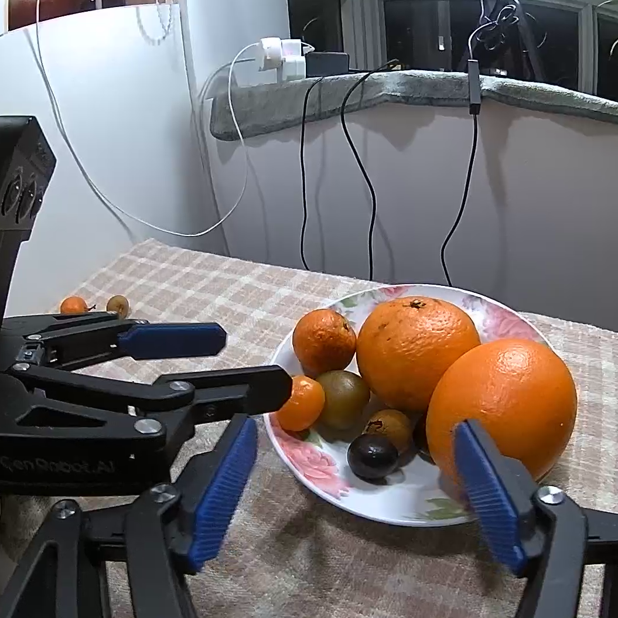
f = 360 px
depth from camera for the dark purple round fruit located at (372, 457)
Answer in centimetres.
15.8 cm
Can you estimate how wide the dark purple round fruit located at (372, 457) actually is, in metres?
0.023 m
